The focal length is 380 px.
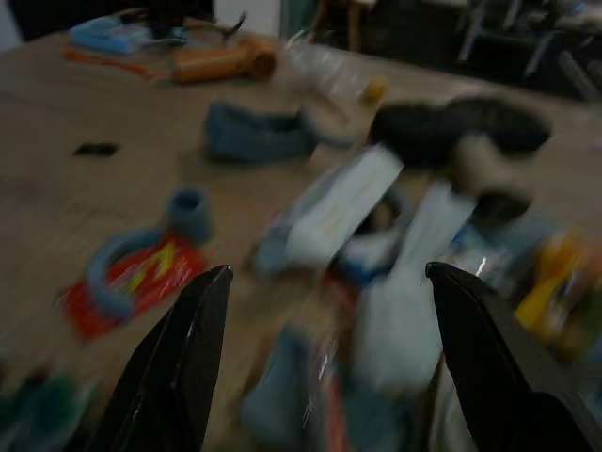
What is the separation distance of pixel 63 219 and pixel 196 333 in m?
0.234

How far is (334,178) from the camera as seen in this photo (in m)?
0.277

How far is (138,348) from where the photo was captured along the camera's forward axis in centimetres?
7.5

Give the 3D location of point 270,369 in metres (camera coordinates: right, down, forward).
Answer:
(-0.014, 0.071, 0.180)

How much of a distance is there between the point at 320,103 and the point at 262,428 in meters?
0.350

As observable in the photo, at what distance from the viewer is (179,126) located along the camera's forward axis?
0.368m

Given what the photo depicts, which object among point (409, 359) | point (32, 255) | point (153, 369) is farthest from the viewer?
point (32, 255)

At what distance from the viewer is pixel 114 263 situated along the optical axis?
23.2 centimetres

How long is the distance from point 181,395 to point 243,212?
0.219 meters

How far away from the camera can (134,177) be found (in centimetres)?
30.4

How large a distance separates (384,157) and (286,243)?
128mm

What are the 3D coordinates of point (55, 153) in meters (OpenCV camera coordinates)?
(-0.205, -0.055, 0.320)

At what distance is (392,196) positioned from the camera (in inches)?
11.68

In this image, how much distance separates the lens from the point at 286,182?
0.316 metres

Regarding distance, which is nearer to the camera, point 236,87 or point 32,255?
point 32,255

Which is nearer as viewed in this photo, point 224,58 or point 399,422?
point 399,422

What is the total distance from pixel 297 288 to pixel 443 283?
14.4cm

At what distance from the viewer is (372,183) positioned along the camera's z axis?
0.280 meters

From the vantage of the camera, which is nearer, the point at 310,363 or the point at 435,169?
the point at 310,363

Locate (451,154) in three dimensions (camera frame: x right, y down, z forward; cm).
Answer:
(13.1, -5.6, 33.0)

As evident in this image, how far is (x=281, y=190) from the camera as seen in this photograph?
0.307 meters

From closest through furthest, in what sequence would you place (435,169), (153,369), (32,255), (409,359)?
(153,369) < (409,359) < (32,255) < (435,169)

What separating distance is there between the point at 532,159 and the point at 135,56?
47.0 centimetres
